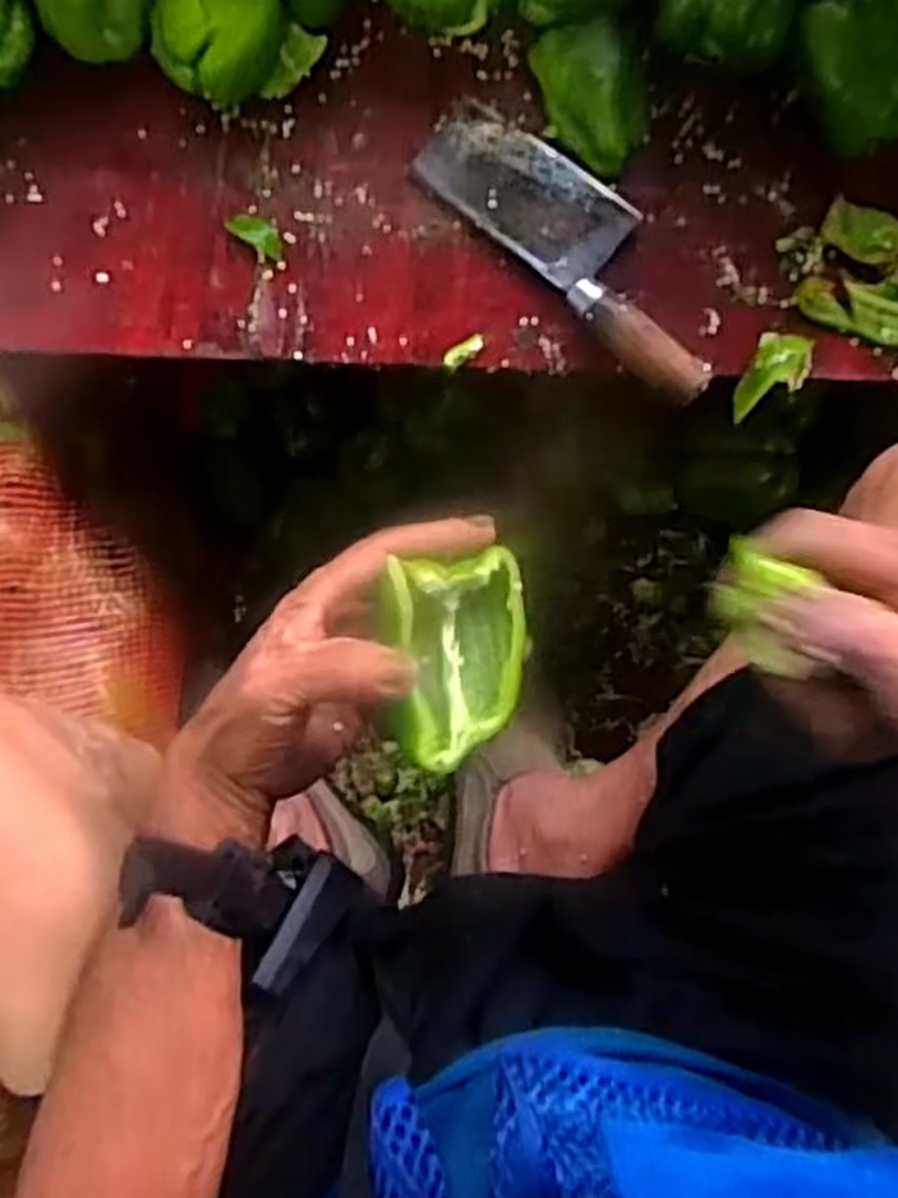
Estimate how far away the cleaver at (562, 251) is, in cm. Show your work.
Endpoints: (435, 128), (711, 373)
Physical size ≈ 20.9 cm
Size in the image = √((711 − 435)² + (373 − 128)²) = 369 px
Focal length ≈ 1000 px
Depth = focal length × physical size / size in the image = 1000 × 20.9 / 369 = 56.6 cm
